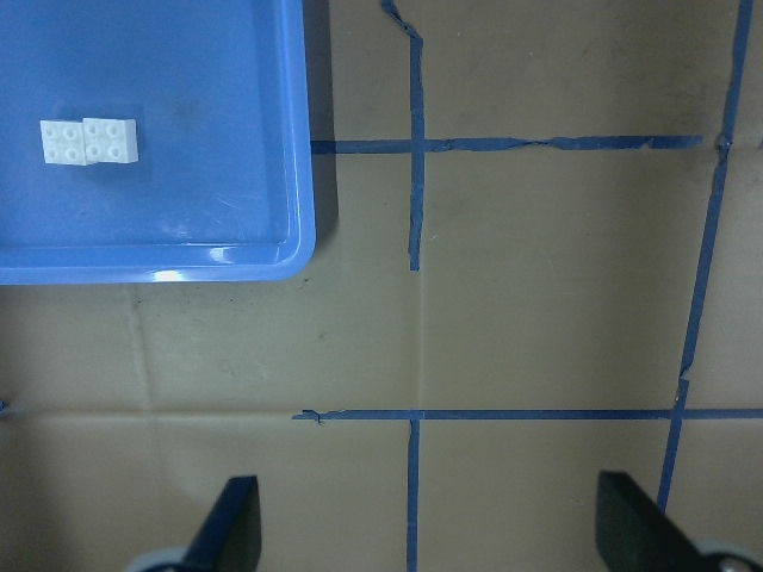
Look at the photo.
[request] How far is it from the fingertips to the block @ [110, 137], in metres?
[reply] Around 0.378 metres to the block @ [110, 137].
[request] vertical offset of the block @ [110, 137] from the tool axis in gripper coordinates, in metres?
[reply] Move 0.146 metres up.
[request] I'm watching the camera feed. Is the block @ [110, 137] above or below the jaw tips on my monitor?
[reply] The block @ [110, 137] appears above the jaw tips in the camera image.
